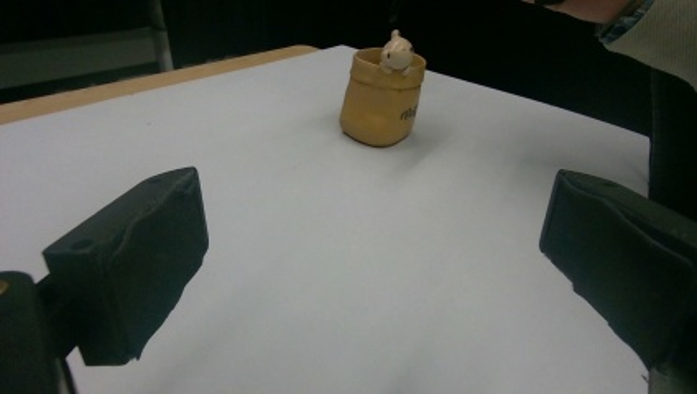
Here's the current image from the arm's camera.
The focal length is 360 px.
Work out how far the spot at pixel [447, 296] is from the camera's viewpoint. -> 21.3 cm
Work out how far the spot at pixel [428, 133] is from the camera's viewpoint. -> 39.9 cm
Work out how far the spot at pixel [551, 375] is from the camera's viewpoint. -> 17.8 cm
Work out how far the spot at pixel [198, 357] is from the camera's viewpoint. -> 16.7 cm
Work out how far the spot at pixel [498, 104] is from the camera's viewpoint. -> 50.9 cm
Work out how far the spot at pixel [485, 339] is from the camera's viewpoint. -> 19.2 cm
